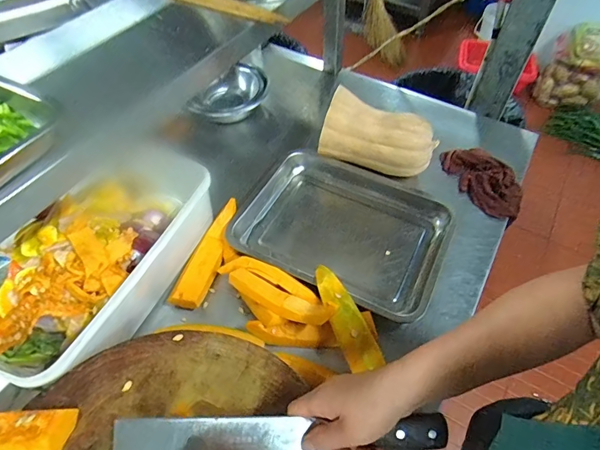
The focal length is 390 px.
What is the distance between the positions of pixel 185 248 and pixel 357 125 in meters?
0.386

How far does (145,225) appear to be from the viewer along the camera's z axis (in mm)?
671

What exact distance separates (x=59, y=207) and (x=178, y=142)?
34.2 centimetres

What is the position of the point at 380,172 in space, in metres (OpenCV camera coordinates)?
(0.165, -0.106, 0.782)

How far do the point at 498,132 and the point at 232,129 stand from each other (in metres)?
0.646

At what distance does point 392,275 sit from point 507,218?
268mm

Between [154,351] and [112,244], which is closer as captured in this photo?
[154,351]

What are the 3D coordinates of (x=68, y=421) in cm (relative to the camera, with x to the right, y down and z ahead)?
(-24.2, 20.7, 42.6)

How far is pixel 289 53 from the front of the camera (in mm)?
1109

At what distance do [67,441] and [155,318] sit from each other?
0.777 ft

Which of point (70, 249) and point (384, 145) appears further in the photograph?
point (384, 145)

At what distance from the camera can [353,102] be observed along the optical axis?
0.746 metres

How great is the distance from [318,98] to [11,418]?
2.819 feet

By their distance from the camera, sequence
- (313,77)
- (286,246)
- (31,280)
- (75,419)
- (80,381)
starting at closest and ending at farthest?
1. (75,419)
2. (80,381)
3. (31,280)
4. (286,246)
5. (313,77)

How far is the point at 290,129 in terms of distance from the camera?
0.969 metres

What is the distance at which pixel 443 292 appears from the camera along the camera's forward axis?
0.641 m

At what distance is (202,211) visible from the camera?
2.258 ft

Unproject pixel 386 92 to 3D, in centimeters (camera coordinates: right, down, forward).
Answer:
(23.4, -35.7, 103.5)

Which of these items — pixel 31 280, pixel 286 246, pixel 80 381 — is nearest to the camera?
pixel 80 381

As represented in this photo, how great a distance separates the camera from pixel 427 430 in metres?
0.364

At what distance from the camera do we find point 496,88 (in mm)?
953

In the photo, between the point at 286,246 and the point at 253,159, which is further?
the point at 253,159

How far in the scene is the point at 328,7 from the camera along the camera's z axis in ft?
2.995
